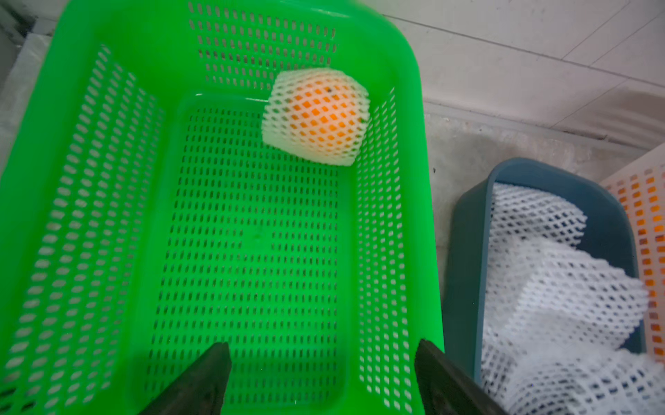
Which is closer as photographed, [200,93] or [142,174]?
[142,174]

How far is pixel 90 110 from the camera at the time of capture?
166 mm

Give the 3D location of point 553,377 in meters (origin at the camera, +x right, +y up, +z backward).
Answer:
(0.187, -0.123, -0.189)

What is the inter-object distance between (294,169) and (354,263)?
114 mm

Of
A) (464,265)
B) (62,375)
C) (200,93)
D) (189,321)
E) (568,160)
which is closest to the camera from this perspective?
(62,375)

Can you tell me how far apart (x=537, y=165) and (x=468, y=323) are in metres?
0.16

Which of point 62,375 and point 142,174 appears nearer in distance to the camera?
point 62,375

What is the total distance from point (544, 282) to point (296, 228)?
0.22 meters

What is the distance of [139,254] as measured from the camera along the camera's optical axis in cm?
20.7

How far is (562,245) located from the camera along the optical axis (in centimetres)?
19.4

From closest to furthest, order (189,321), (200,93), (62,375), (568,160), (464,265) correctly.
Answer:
1. (62,375)
2. (189,321)
3. (464,265)
4. (200,93)
5. (568,160)

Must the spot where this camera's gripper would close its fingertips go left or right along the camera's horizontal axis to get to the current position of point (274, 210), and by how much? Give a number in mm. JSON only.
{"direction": "left", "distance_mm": 52}

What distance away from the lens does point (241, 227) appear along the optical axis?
234 mm

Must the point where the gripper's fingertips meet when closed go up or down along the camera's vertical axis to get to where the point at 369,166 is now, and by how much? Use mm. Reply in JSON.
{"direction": "up", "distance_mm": 97}

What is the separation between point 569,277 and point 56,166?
37.8 cm

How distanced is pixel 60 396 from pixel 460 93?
47.7 cm

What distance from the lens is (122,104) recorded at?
19.0 cm

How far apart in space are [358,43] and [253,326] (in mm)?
266

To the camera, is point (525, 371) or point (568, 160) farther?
point (568, 160)

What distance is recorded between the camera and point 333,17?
0.663 feet

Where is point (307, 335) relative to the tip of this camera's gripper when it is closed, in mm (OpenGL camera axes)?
(-16, -56, -127)

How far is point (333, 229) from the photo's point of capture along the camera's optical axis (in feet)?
0.81

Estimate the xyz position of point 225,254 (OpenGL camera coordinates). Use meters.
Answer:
(-0.096, -0.035, -0.228)

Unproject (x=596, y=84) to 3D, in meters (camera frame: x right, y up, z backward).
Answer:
(0.346, 0.157, -0.295)

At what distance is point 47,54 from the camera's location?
15.3 centimetres

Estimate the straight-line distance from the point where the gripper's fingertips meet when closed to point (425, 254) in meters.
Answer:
0.10

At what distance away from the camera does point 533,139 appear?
32.5cm
